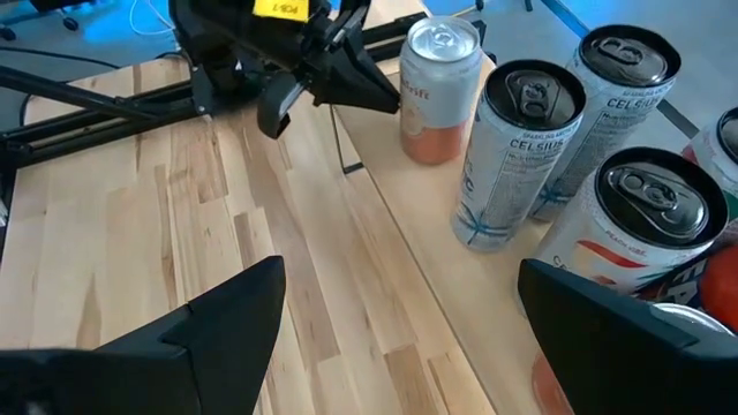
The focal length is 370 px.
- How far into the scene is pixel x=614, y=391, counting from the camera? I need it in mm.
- approximately 71 mm
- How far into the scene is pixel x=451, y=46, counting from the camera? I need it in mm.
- approximately 281 mm
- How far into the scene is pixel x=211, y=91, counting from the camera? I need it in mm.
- approximately 627 mm
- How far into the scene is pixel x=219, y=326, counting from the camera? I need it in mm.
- approximately 68 mm
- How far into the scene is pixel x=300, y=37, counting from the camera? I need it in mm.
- approximately 313 mm
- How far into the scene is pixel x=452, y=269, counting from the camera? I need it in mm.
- approximately 318 mm
